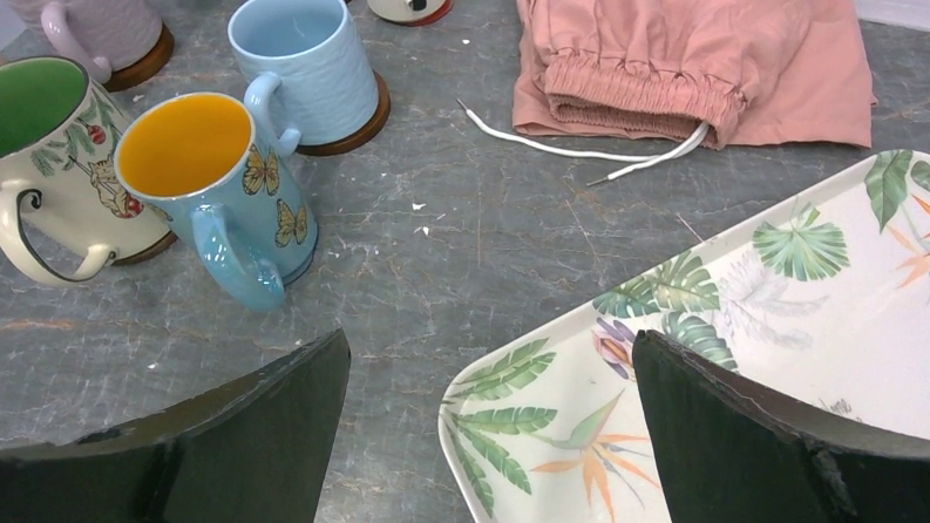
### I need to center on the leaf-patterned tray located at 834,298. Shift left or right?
Right

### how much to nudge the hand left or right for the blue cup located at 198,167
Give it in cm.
20.5 centimetres to the left

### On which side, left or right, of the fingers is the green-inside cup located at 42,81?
Left

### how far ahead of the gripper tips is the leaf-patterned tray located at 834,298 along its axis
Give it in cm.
About 13.7 centimetres

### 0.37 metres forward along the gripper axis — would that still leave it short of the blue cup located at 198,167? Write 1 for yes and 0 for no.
0

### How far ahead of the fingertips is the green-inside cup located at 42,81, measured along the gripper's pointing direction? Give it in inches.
About 10.1 inches

